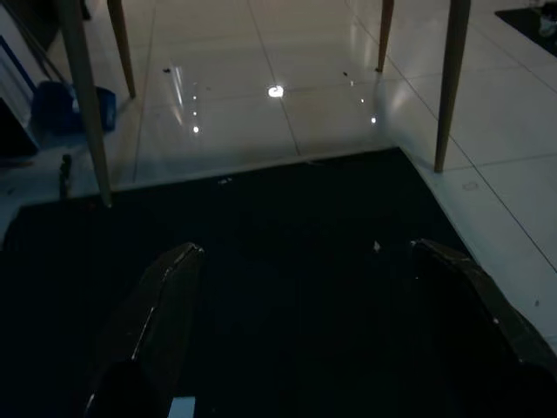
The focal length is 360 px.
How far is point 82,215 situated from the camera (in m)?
1.058

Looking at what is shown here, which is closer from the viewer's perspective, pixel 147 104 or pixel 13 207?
pixel 13 207

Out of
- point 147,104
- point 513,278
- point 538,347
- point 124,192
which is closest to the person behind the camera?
point 538,347

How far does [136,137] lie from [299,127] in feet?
1.942

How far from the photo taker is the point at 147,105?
1.407 metres

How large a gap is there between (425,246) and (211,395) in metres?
0.786

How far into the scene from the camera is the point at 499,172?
114.7 centimetres

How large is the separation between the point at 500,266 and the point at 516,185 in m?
0.323

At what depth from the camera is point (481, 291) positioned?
77 millimetres

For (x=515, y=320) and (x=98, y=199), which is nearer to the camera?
(x=515, y=320)

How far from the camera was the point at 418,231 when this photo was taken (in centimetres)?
100.3

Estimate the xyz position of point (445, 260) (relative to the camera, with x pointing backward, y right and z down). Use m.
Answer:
(-0.089, 0.040, 0.013)

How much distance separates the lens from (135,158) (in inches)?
47.97

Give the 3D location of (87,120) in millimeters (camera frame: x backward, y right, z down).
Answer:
(-886, -491, -223)

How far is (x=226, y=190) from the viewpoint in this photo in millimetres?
1109

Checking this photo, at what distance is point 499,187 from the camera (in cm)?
110.9

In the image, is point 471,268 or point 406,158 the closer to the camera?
point 471,268

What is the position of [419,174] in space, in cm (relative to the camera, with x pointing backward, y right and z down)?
(-114.3, 42.8, -11.3)

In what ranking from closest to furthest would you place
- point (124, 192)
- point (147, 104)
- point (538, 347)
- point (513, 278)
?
point (538, 347) < point (513, 278) < point (124, 192) < point (147, 104)

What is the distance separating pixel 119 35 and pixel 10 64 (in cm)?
35.8

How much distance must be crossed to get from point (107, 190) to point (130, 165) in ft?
0.596

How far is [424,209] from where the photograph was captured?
1051mm
